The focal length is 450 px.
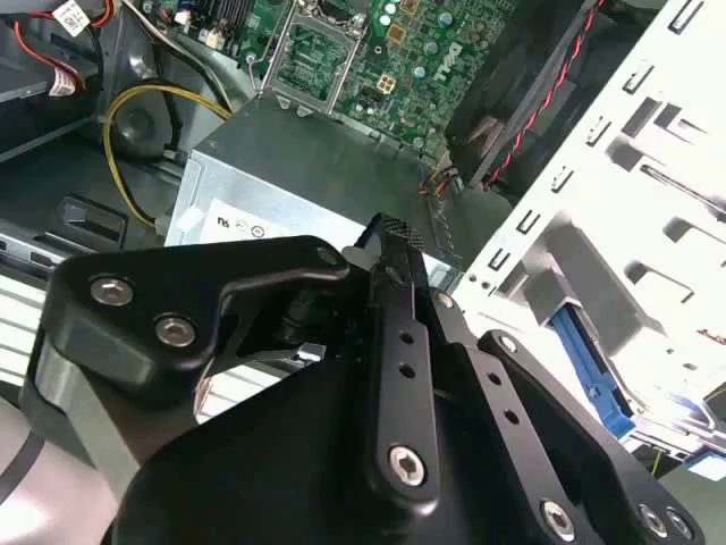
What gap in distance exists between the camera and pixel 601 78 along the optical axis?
0.166 m

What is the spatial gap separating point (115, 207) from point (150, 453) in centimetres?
27.8

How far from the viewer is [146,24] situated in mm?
293

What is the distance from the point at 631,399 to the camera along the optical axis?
0.962 ft

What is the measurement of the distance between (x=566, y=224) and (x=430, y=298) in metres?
0.301

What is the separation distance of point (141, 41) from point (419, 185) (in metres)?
0.218

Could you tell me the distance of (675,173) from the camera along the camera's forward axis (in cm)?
34.5

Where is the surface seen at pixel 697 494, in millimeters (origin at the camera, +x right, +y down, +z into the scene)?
(1285, 856, 1702)

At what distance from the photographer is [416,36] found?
296mm

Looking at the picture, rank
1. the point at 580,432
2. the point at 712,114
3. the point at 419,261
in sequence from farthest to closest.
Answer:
the point at 712,114 > the point at 419,261 > the point at 580,432

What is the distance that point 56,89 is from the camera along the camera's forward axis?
0.267 m

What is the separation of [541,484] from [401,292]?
0.054 metres

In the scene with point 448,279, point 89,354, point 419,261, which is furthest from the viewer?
point 448,279

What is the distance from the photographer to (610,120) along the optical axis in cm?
17.1

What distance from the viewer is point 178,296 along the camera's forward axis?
7.8 centimetres

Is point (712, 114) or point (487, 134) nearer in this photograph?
point (487, 134)

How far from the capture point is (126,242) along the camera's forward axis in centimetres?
26.9

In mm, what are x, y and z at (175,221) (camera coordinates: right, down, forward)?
(-91, -24, 221)

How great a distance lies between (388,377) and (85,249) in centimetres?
21.1

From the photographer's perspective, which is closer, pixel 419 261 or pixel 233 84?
pixel 419 261

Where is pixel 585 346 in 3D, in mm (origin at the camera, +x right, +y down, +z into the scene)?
(171, 58, 339)

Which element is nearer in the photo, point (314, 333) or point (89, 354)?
point (89, 354)

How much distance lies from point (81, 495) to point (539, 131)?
0.460m
